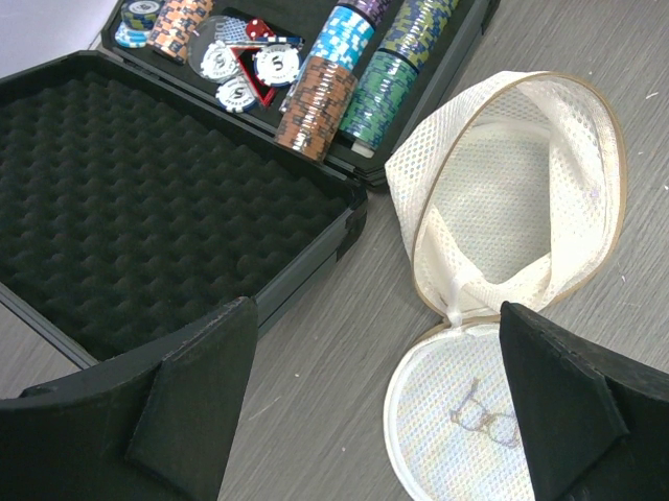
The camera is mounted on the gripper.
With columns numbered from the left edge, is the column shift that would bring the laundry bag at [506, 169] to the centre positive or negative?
Negative
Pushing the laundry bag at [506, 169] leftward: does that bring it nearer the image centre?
Yes
